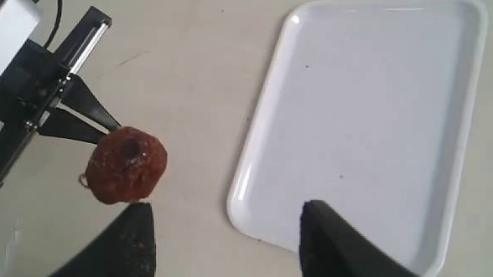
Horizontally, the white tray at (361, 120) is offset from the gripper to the right.
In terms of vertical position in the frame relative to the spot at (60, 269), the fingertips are further up.
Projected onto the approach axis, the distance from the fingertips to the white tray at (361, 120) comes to 0.262 m.
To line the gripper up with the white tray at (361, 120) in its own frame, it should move 0.132 m right and 0.066 m down.
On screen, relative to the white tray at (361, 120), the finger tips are lower.
